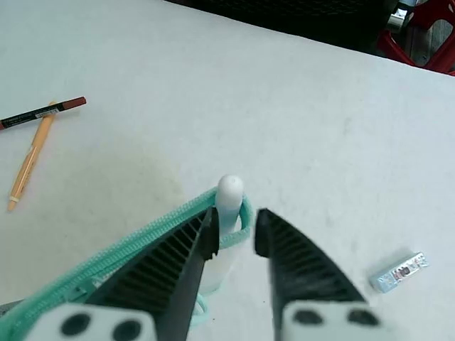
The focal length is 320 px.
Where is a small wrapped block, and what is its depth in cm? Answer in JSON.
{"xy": [402, 271], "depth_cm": 34.0}
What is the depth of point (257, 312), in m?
0.326
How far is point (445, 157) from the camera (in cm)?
39.7
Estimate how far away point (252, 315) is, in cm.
32.5
